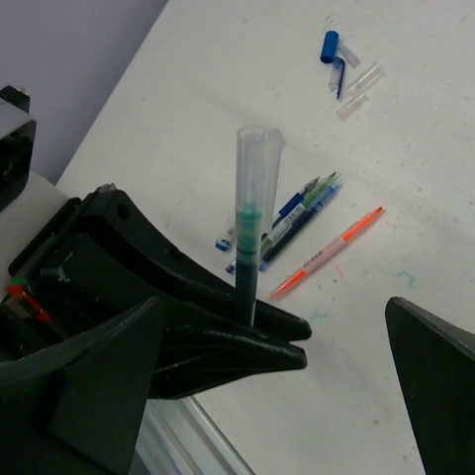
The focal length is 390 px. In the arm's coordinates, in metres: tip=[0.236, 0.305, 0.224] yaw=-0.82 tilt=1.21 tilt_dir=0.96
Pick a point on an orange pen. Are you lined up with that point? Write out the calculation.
Orange pen: at (342, 239)
Spot straight below the gripper: (395, 326)
Error right in the picture ≈ -0.039 m
Error up in the picture ≈ 0.079 m
Picture right, in the arm's axes = (cos(yaw), sin(yaw)) = (cos(-0.82), sin(-0.82)) = (0.682, -0.731)
Picture up, in the arm's axes = (-sin(yaw), cos(yaw)) = (0.731, 0.682)
Move = error right · picture right + error up · picture up = -0.039 · (0.682, -0.731) + 0.079 · (0.731, 0.682) = (0.031, 0.082) m
New position = tip + move = (0.236, 0.305) + (0.031, 0.082) = (0.267, 0.387) m
Distance to move = √(0.031² + 0.082²) = 0.088 m
Lined up (within 0.02 m)? 0.088 ≥ 0.02, so no
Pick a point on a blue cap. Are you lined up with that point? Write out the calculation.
Blue cap: at (332, 39)
Spot straight below the gripper: (395, 326)
Error right in the picture ≈ -0.038 m
Error up in the picture ≈ 0.301 m
Picture right, in the arm's axes = (cos(yaw), sin(yaw)) = (cos(-0.82), sin(-0.82)) = (0.682, -0.731)
Picture up, in the arm's axes = (-sin(yaw), cos(yaw)) = (0.731, 0.682)
Move = error right · picture right + error up · picture up = -0.038 · (0.682, -0.731) + 0.301 · (0.731, 0.682) = (0.194, 0.233) m
New position = tip + move = (0.236, 0.305) + (0.194, 0.233) = (0.430, 0.538) m
Distance to move = √(0.194² + 0.233²) = 0.303 m
Lined up (within 0.02 m)? 0.303 ≥ 0.02, so no
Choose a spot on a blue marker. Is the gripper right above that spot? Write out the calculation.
Blue marker: at (332, 190)
Spot straight below the gripper: (395, 326)
Error right in the picture ≈ -0.048 m
Error up in the picture ≈ 0.131 m
Picture right, in the arm's axes = (cos(yaw), sin(yaw)) = (cos(-0.82), sin(-0.82)) = (0.682, -0.731)
Picture up, in the arm's axes = (-sin(yaw), cos(yaw)) = (0.731, 0.682)
Move = error right · picture right + error up · picture up = -0.048 · (0.682, -0.731) + 0.131 · (0.731, 0.682) = (0.063, 0.124) m
New position = tip + move = (0.236, 0.305) + (0.063, 0.124) = (0.299, 0.429) m
Distance to move = √(0.063² + 0.124²) = 0.139 m
Lined up (within 0.02 m)? 0.139 ≥ 0.02, so no
